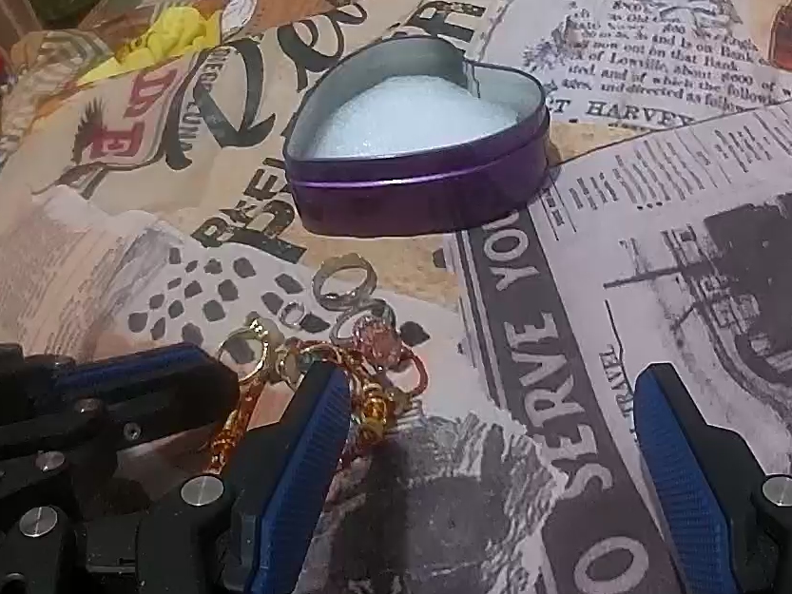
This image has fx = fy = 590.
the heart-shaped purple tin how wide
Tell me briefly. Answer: I'd say 3.8in.
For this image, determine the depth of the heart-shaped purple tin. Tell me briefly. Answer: 8.0in, roughly.
